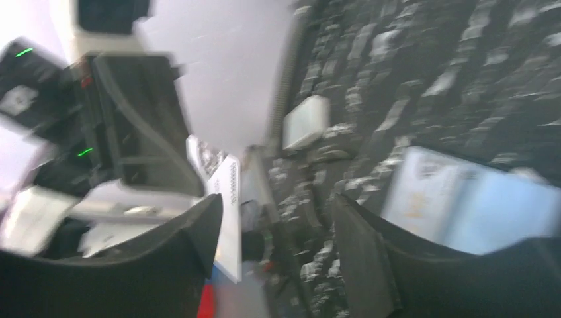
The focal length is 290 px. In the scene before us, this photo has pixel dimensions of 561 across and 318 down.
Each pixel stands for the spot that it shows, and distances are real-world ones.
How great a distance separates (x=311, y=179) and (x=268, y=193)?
169 millimetres

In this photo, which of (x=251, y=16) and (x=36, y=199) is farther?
(x=251, y=16)

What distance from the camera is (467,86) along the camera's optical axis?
0.846 ft

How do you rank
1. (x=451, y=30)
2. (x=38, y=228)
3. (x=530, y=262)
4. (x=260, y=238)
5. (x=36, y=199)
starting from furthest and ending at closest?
(x=260, y=238) > (x=38, y=228) > (x=36, y=199) > (x=451, y=30) > (x=530, y=262)

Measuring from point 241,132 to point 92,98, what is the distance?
1.953 ft

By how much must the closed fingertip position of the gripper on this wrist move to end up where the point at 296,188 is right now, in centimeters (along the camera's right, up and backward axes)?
(3.0, -2.8, -36.0)

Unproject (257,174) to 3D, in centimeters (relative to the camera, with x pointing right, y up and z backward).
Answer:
(-5.8, -3.0, -69.2)

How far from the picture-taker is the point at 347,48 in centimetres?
43.2

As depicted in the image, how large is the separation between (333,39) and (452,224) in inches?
13.56

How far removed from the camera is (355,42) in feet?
1.372

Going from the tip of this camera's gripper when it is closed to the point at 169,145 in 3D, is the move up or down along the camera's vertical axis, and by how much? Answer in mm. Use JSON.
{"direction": "up", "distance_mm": 30}

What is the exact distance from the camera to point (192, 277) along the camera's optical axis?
0.098m

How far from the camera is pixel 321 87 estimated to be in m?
0.486

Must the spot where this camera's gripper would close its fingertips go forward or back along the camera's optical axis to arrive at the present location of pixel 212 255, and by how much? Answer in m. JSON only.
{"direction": "back", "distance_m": 0.024}

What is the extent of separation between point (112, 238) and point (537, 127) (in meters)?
0.579

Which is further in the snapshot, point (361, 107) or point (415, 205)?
point (361, 107)

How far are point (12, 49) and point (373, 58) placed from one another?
0.370 meters

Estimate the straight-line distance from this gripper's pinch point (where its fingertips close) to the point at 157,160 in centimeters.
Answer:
9.3

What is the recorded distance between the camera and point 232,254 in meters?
0.179

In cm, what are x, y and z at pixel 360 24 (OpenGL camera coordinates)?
(11.5, 19.9, -41.2)

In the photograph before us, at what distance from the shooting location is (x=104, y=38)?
0.220 meters

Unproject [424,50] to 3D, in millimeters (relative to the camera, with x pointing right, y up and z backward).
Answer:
(154, 119, -306)

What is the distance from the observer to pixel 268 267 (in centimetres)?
56.5

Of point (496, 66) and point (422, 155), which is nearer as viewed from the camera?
point (496, 66)

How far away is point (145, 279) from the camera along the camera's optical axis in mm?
64

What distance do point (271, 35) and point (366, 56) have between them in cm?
33.3

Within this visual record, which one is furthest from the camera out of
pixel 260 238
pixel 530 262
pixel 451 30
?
pixel 260 238
